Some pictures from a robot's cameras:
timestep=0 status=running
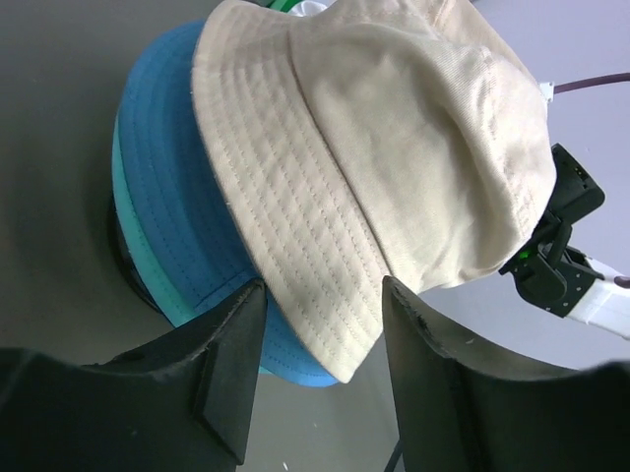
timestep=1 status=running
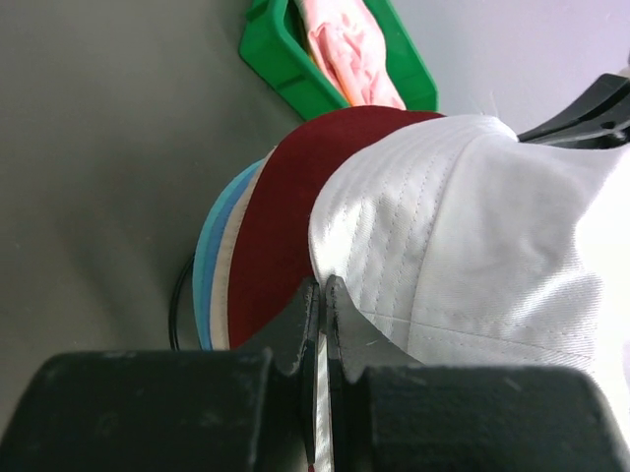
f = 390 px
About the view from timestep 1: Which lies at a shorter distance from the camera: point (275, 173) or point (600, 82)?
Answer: Point (275, 173) is the nearer one.
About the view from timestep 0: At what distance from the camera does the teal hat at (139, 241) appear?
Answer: Around 167 millimeters.
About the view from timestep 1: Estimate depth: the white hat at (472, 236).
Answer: The white hat at (472, 236) sits about 154 millimeters away.
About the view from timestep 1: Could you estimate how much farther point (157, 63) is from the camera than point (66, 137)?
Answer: Point (157, 63) is 58 millimeters farther back.
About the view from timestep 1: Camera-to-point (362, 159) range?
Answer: I'd estimate 161 millimeters.
